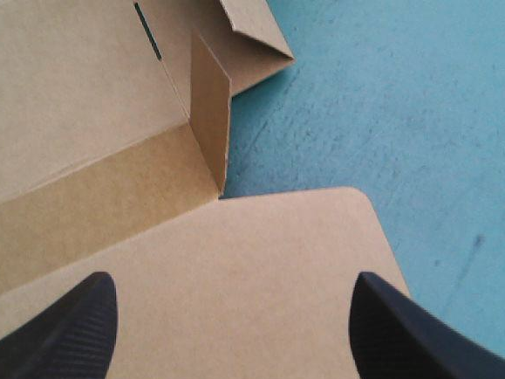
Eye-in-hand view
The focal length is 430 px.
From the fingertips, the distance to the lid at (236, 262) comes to 9.1 inches.
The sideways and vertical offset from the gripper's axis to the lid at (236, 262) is 0.3 inches to the right and 4.2 inches down.
